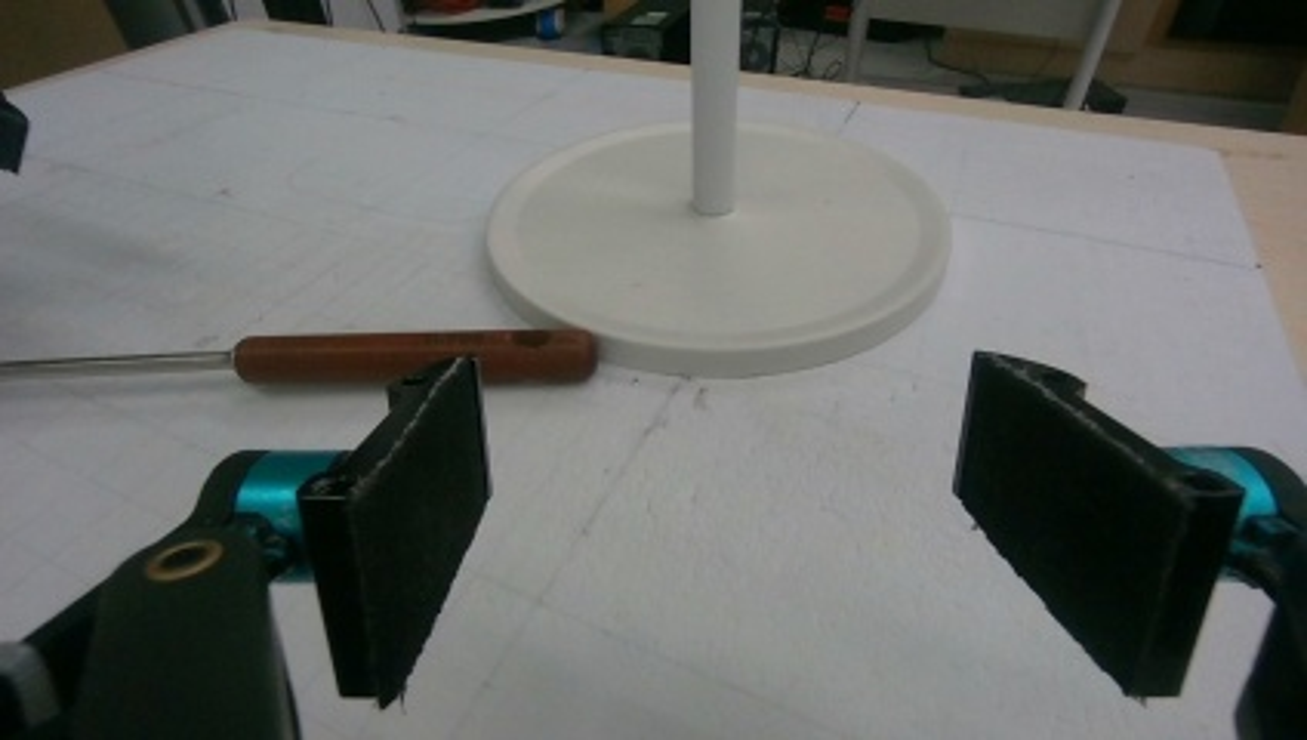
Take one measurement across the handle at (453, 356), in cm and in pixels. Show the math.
True size ≈ 12.7 cm
Edges: (232, 356), (596, 356)
Size in the image = 596 − 232 = 364 px
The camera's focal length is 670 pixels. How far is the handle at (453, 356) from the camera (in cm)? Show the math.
Distance = focal length × true size / size in the image = 670 × 12.7 / 364 = 23.4 cm
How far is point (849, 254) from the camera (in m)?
0.271
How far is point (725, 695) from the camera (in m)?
0.153
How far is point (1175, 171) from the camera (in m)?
0.344
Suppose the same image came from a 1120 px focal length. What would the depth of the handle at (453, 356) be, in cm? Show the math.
Distance = focal length × true size / size in the image = 1120 × 12.7 / 364 = 39.1 cm
